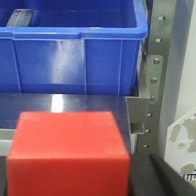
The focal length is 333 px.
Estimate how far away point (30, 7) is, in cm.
100.0
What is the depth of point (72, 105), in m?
0.603
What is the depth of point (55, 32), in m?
0.553
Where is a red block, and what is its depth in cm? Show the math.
Pixel: (67, 183)
Endpoints: (8, 184), (129, 184)
Size in the image = 129 - 8 = 121 px
True size ≈ 3.3 cm
Distance from the camera = focal length * true size / size in the image = 333 * 3.3 / 121 = 9.1 cm
